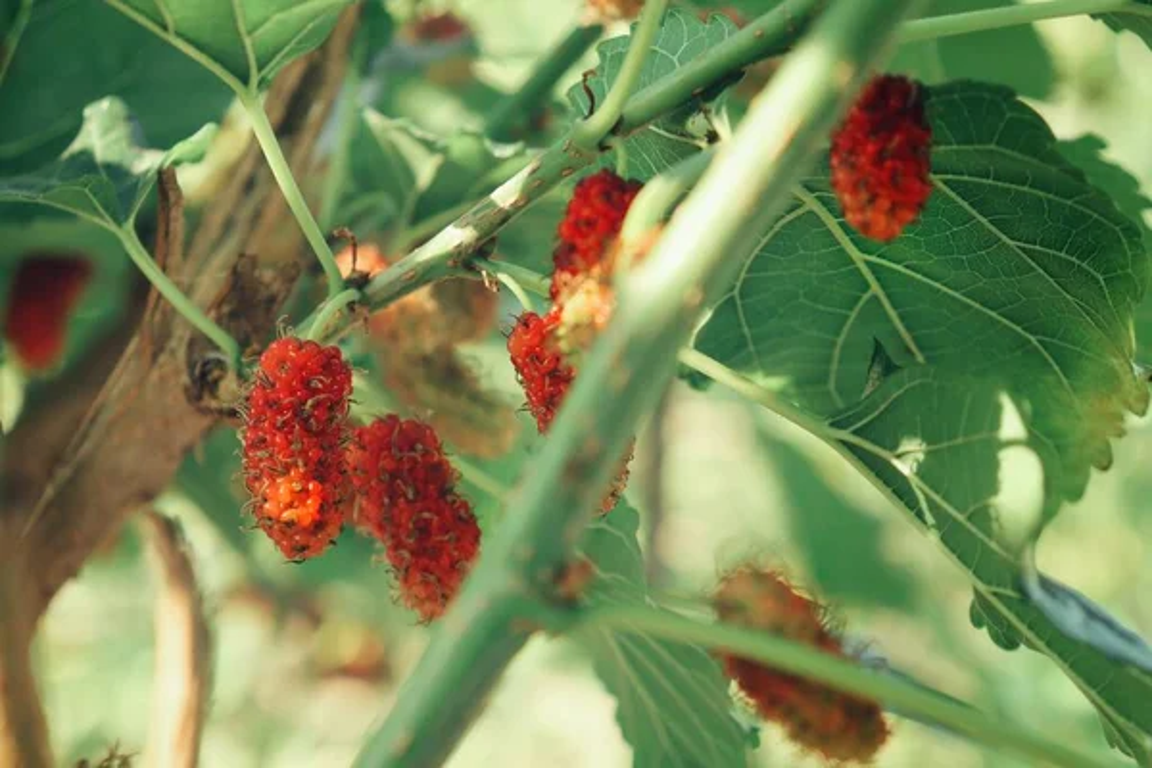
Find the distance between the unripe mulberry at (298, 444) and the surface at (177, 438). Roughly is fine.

5 centimetres

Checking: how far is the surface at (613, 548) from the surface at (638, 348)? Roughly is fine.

10 centimetres

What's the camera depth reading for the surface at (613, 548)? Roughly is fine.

26 centimetres

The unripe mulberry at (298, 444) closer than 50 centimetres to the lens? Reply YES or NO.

YES

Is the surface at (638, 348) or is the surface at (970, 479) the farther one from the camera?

the surface at (970, 479)

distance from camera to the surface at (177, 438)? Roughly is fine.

27 centimetres

